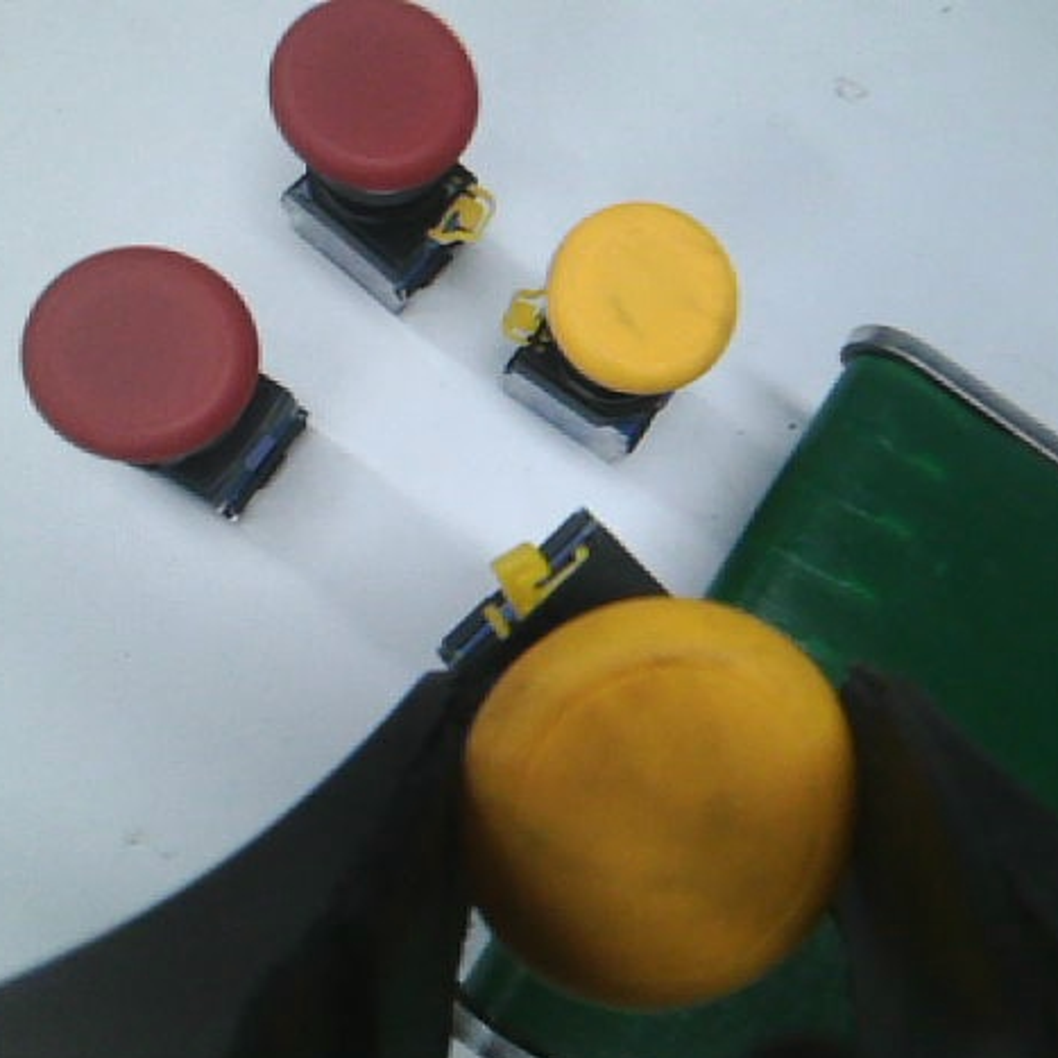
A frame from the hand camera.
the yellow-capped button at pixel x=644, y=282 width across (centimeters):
3.7
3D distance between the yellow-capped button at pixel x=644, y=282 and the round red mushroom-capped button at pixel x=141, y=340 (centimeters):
9.2
